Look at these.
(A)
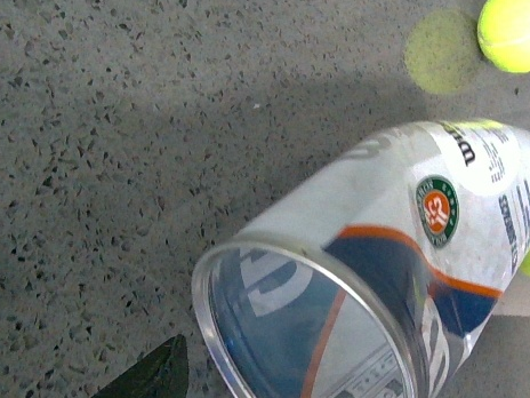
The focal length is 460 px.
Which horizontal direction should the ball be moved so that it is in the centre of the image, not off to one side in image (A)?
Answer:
left
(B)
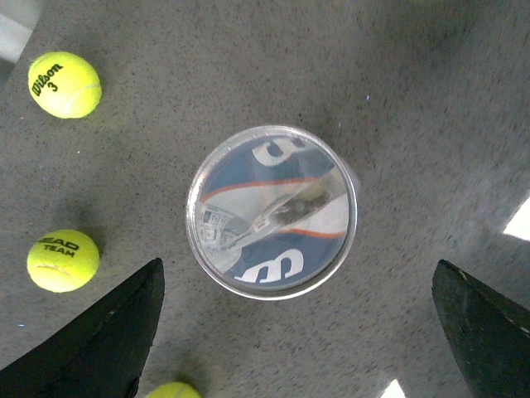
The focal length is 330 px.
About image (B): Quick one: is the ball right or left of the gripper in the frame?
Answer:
left
